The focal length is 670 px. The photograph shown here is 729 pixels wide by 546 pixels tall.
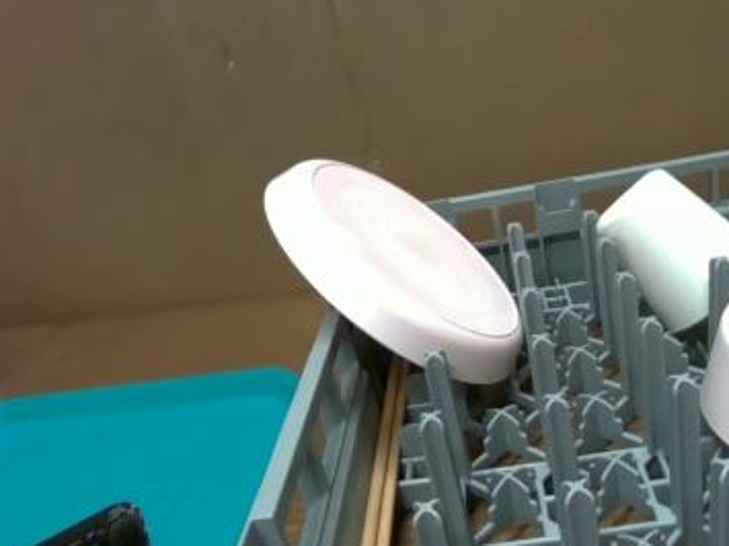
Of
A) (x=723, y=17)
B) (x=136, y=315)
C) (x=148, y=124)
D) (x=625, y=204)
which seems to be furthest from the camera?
(x=136, y=315)

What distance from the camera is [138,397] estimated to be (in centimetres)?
53.8

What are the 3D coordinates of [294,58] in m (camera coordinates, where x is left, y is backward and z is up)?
(0.057, -0.590, 0.183)

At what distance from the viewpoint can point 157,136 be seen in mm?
656

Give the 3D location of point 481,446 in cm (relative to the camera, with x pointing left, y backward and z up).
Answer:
(-6.8, -37.6, -10.0)

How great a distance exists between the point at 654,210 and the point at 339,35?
31.3 cm

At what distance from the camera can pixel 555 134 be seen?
22.18 inches

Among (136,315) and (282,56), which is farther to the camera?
(136,315)

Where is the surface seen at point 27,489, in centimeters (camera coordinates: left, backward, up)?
(22.0, -47.1, -14.4)

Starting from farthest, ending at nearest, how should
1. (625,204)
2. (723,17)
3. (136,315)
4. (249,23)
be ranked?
(136,315)
(249,23)
(723,17)
(625,204)

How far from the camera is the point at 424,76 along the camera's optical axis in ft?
1.87

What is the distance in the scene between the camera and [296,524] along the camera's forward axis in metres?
0.28

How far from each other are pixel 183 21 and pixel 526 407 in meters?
0.44

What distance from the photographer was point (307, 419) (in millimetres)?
283

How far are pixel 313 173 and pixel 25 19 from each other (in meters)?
0.40

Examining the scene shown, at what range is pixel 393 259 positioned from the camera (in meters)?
0.37

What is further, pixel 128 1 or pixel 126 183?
pixel 126 183

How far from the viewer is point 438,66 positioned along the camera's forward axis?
56.4 centimetres

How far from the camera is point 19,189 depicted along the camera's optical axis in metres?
0.72

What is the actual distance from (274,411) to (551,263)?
23.7 cm

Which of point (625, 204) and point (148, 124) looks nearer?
point (625, 204)

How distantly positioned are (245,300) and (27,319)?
0.897 feet

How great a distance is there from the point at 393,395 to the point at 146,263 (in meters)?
0.41
